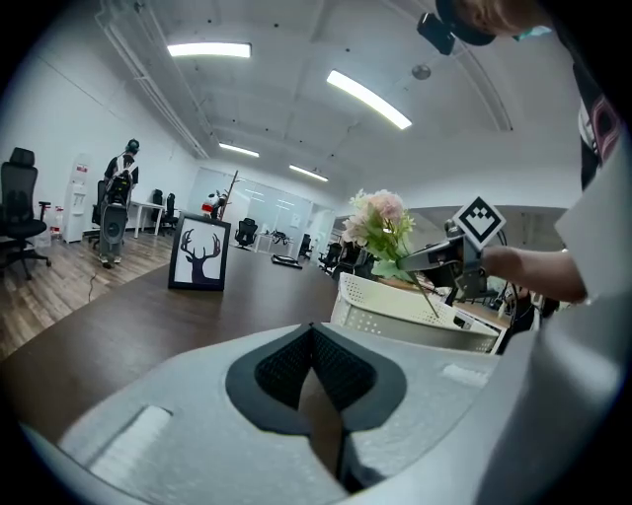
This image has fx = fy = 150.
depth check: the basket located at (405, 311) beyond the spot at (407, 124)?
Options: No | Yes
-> No
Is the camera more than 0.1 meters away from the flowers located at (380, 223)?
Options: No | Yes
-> Yes
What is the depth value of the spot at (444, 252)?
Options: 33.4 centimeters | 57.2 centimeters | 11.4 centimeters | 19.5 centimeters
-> 19.5 centimeters
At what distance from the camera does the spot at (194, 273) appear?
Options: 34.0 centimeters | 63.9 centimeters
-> 34.0 centimeters
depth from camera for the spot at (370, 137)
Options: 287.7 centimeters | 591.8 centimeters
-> 287.7 centimeters
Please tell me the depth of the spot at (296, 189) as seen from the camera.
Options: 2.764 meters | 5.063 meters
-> 5.063 meters
